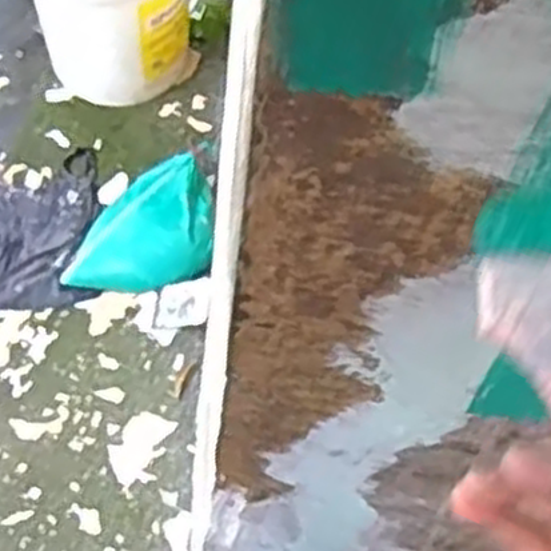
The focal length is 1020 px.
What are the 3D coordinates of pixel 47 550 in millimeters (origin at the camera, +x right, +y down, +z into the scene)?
(-331, 399, 1464)

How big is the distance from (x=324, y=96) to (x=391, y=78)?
0.028 m

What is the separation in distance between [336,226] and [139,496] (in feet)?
3.678

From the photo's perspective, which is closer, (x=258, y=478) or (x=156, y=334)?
(x=258, y=478)

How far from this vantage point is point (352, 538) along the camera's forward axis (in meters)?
0.835

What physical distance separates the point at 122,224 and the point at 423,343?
1.193 metres

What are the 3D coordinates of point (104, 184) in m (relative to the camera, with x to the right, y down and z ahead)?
(-0.313, -0.166, 1.853)

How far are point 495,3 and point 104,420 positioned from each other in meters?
1.311

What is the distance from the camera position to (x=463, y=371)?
0.592 meters

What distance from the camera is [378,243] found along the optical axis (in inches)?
19.05

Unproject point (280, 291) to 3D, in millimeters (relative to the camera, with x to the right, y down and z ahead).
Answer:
(3, 8, 522)

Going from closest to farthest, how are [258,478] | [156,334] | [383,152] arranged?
[383,152] → [258,478] → [156,334]

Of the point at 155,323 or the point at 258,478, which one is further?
the point at 155,323

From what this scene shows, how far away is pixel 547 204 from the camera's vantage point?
17.66 inches

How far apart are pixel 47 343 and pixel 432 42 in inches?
53.56

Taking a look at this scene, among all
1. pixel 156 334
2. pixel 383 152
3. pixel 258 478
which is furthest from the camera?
pixel 156 334

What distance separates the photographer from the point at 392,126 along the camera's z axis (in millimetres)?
415

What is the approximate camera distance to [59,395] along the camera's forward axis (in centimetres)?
159.7

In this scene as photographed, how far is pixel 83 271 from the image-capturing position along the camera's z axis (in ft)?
5.564

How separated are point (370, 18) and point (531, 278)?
14.7cm

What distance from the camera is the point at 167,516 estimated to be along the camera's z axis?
1487mm

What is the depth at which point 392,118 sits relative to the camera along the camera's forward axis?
41.1 centimetres
